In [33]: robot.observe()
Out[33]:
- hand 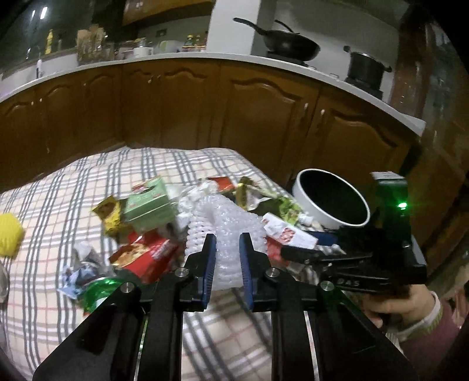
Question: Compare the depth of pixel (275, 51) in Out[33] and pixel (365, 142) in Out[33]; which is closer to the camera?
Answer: I'd say pixel (365, 142) in Out[33].

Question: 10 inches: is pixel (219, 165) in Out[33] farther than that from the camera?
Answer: Yes.

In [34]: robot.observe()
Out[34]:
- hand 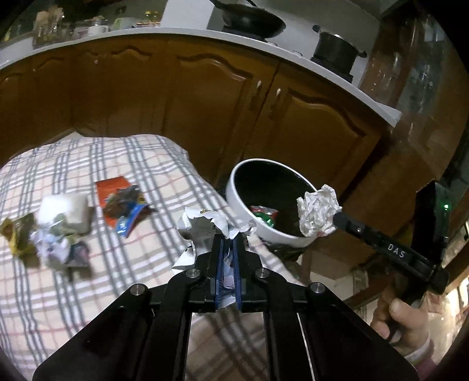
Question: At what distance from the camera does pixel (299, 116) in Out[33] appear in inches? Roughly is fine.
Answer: Its depth is about 25 inches.

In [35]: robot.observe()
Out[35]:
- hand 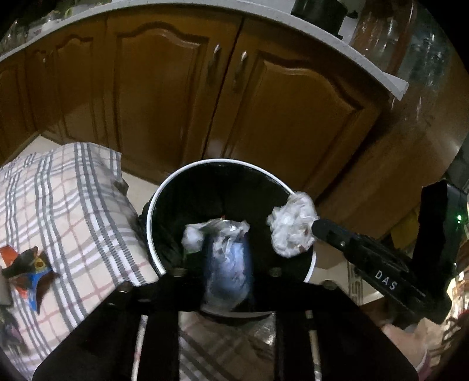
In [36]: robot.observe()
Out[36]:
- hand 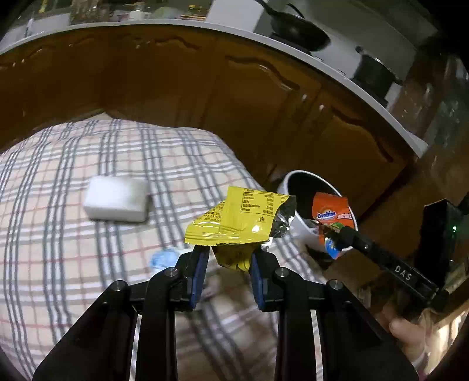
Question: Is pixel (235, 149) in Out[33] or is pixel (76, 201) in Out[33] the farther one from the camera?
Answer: Pixel (235, 149) in Out[33] is the farther one.

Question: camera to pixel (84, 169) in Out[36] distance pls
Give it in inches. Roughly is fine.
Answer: The camera is 9 inches from pixel (84, 169) in Out[36].

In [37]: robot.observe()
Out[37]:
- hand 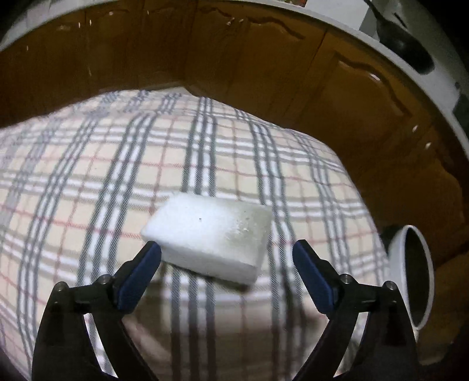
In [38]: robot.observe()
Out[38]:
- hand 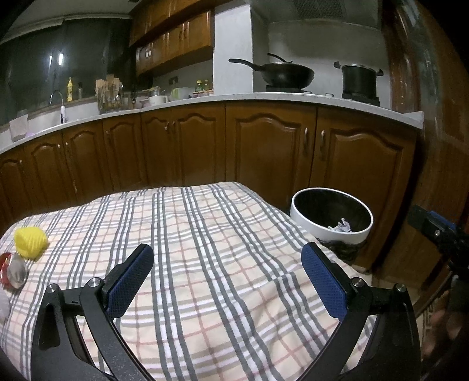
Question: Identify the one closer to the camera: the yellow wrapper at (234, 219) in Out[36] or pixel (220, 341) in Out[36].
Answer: The yellow wrapper at (234, 219) in Out[36].

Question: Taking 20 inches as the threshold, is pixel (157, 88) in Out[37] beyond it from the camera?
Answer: Yes.

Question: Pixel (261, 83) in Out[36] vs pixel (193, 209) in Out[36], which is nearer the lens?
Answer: Pretty sure it's pixel (193, 209) in Out[36].

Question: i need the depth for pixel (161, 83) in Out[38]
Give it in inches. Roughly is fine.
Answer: The depth is 72 inches.

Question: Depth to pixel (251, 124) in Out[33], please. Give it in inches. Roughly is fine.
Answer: It's 30 inches away.

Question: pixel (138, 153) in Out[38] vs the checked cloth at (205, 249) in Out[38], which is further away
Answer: Pixel (138, 153) in Out[38] is further.

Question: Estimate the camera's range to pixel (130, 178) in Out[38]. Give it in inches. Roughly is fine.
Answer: Somewhere near 56 inches.

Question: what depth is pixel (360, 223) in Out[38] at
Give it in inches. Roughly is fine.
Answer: About 14 inches from the camera.

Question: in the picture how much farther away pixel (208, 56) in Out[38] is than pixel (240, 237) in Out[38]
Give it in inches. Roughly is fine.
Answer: It's 37 inches deeper.

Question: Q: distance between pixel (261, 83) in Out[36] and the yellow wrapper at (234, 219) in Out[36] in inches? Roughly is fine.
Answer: approx 26 inches

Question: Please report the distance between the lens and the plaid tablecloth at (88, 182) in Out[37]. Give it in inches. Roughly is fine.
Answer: 5 inches from the camera.

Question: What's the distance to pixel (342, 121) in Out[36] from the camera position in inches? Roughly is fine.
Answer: I'd estimate 20 inches.

